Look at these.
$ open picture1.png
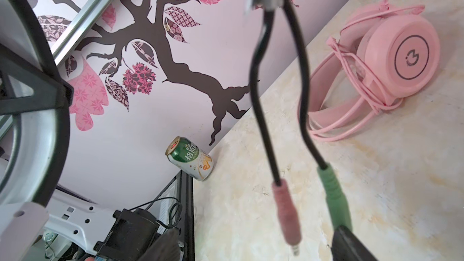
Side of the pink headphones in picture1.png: right.
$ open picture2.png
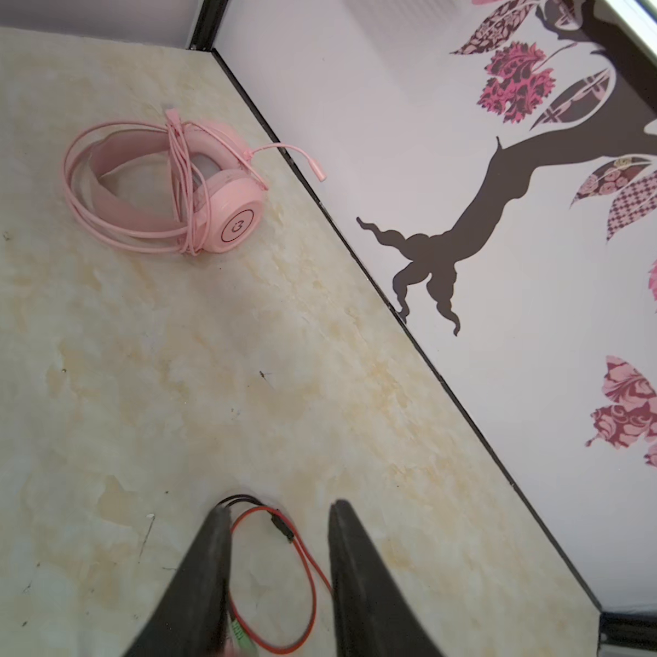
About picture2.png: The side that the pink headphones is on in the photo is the left.
